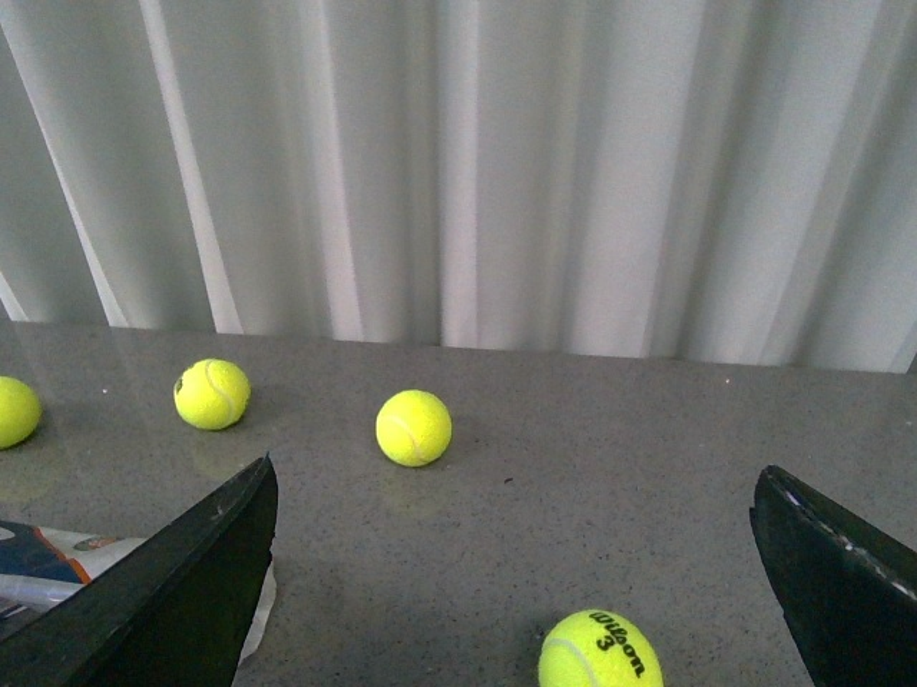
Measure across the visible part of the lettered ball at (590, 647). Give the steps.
True size ≈ 6.1 cm
Edges: (542, 647), (652, 647)
Size in pixels = 652 - 542 = 110 px
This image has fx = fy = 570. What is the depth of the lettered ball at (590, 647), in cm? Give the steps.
Depth = focal length × true size / size in pixels = 570 × 6.1 / 110 = 31.6 cm
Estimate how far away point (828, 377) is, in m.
0.66
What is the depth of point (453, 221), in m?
0.63
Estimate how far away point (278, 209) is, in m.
0.68
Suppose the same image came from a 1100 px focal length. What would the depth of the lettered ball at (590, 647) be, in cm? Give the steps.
Depth = focal length × true size / size in pixels = 1100 × 6.1 / 110 = 61.0 cm
